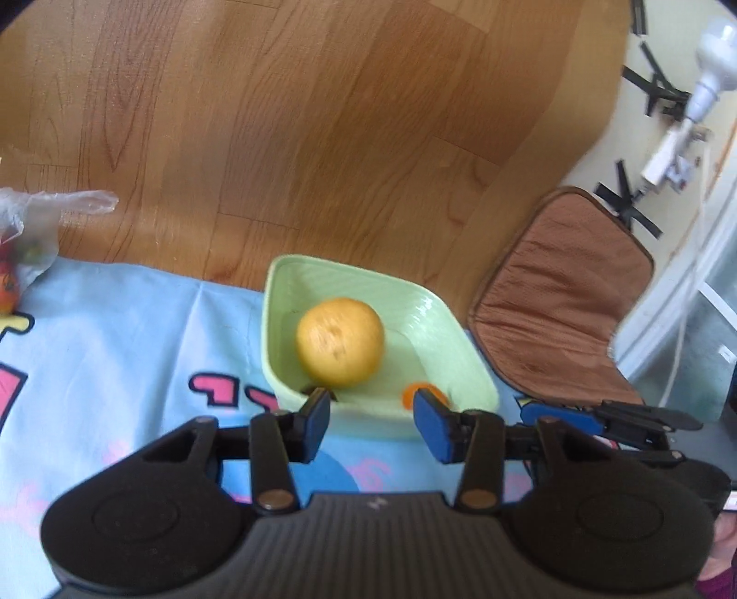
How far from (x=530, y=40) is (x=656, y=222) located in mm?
412

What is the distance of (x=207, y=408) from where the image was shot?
0.661ft

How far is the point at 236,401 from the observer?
212 millimetres

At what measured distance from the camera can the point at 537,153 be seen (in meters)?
0.318

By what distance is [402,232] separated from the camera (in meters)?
0.378

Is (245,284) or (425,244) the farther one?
(425,244)

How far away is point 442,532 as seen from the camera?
0.050 metres

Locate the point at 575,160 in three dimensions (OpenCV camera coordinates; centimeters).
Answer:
(23.4, -18.6, 32.6)

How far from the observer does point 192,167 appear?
0.909 feet

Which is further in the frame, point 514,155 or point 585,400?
point 585,400

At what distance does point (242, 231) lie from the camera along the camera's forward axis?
337 millimetres

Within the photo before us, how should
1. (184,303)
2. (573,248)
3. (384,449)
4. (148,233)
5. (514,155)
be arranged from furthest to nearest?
(573,248)
(514,155)
(148,233)
(184,303)
(384,449)

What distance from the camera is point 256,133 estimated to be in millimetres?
268

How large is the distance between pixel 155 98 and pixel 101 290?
183mm

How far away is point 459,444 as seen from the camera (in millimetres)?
100

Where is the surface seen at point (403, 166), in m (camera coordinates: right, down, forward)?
(0.026, -0.150, 0.320)

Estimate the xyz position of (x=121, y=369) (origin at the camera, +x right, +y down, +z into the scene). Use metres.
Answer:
(-0.177, 0.037, 0.188)

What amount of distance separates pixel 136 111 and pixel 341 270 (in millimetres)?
268

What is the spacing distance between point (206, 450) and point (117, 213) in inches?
13.21

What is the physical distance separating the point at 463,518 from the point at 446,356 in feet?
0.856

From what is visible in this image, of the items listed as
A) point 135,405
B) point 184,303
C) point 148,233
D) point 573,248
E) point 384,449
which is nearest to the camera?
point 135,405

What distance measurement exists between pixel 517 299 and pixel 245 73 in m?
0.425

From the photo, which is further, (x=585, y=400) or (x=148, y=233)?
(x=585, y=400)
